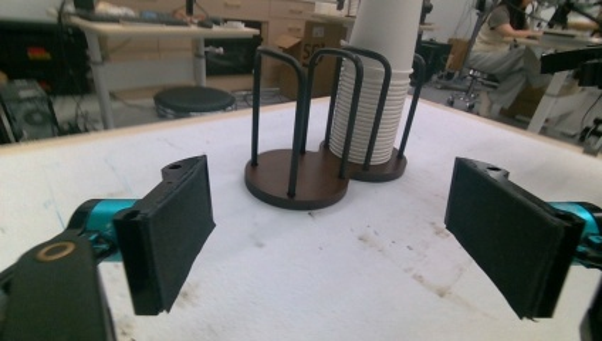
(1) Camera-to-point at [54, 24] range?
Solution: I'd say 208 cm.
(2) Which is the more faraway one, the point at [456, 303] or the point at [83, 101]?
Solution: That's the point at [83, 101].
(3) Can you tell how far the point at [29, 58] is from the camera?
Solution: Close to 211 cm.
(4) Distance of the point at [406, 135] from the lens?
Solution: Roughly 36 cm from the viewpoint.
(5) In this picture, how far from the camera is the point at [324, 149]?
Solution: Depth: 38 cm.
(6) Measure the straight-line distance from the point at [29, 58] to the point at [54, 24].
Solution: Close to 30 cm.
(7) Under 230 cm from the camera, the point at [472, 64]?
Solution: No
